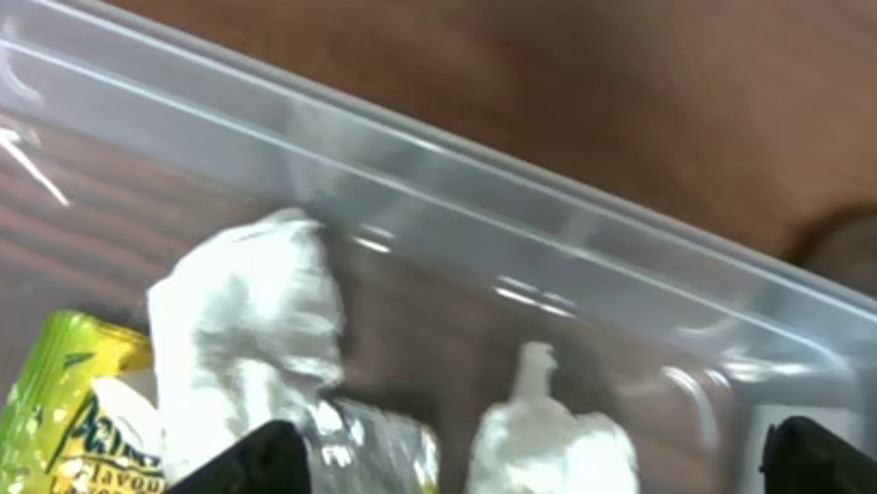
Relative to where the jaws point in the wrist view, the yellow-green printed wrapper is 8.3 cm down.
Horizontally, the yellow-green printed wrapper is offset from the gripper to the left.
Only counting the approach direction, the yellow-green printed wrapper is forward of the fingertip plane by 7.5 cm.
